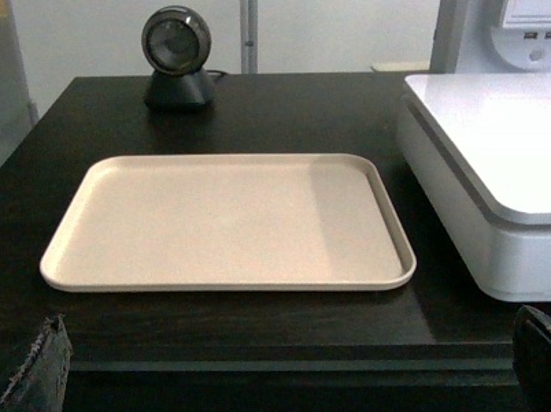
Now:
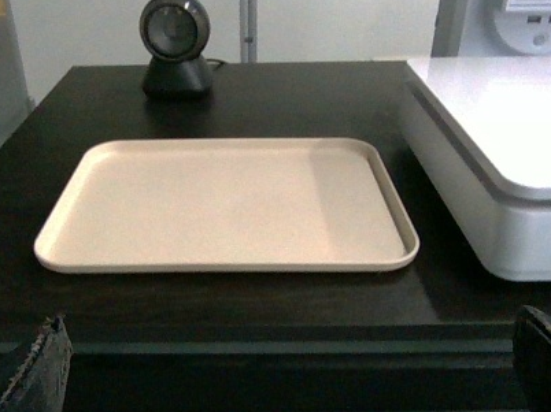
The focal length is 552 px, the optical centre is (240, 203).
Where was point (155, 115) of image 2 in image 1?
[158, 128]
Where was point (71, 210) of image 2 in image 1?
[76, 227]
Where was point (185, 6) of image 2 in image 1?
[187, 20]
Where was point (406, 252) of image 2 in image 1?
[403, 272]
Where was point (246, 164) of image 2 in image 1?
[246, 180]
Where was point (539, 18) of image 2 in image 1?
[535, 34]
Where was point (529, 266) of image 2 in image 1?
[523, 287]
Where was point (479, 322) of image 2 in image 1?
[473, 342]
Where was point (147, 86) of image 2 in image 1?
[149, 99]
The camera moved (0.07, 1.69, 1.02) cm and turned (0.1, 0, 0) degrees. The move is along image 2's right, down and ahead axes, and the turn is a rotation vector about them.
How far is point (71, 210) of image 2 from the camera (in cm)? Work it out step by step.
Match in image 1: (76, 227)
Lens distortion: small
With the camera's turn undone = (76, 227) rotated by (-0.1, 0, 0) degrees = (76, 228)
Parallax in y = 228 − 210 = 18 px
Pixels from centre = 228 − 203 = 25 px
Depth = (focal length × move down − pixels from centre × move ahead) ÷ parallax = (552 × 1.69 − 25 × 1.02) ÷ 18 = (932.88 − 25.5) ÷ 18 = 907.38 ÷ 18 = 50.4 cm
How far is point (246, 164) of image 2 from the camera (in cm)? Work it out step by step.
Match in image 1: (246, 180)
Lens distortion: small
With the camera's turn undone = (246, 180) rotated by (-0.1, 0, 0) degrees = (246, 181)
Parallax in y = 181 − 164 = 17 px
Pixels from centre = 181 − 203 = -22 px
Depth = (focal length × move down − pixels from centre × move ahead) ÷ parallax = (552 × 1.69 − (-22) × 1.02) ÷ 17 = (932.88 − (-22.44)) ÷ 17 = 955.32 ÷ 17 = 56.2 cm
